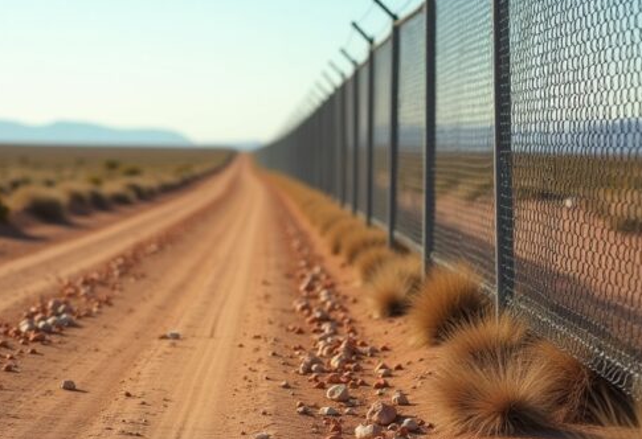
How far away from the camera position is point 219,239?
20.3 m

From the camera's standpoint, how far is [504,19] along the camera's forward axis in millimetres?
7167

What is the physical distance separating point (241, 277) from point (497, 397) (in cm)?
857

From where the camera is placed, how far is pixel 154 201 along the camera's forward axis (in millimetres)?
38540

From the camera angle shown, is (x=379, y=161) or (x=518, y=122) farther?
(x=379, y=161)

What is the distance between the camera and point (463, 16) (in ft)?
28.6

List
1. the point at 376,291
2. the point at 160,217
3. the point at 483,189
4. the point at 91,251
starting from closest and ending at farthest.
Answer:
the point at 483,189 < the point at 376,291 < the point at 91,251 < the point at 160,217

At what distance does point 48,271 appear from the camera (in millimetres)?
14380

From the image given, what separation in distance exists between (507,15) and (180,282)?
287 inches

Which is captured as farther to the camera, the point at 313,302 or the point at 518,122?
the point at 313,302

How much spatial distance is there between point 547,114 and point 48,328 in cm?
530

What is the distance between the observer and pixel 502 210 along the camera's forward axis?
284 inches

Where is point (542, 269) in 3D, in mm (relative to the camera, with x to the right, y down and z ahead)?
(1434, 320, 6643)

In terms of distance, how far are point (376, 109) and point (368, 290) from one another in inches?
233

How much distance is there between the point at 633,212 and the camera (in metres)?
5.14

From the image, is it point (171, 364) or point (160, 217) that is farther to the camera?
point (160, 217)

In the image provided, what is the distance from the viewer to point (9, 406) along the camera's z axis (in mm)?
6559

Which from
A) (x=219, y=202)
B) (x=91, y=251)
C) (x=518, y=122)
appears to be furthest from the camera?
(x=219, y=202)

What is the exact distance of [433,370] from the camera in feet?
23.8

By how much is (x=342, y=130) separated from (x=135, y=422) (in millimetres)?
15475

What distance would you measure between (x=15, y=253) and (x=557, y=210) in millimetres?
13464

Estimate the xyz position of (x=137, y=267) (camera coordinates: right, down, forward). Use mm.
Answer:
(-2722, 714, 14941)

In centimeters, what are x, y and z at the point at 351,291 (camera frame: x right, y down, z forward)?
(37, 89, 1258)
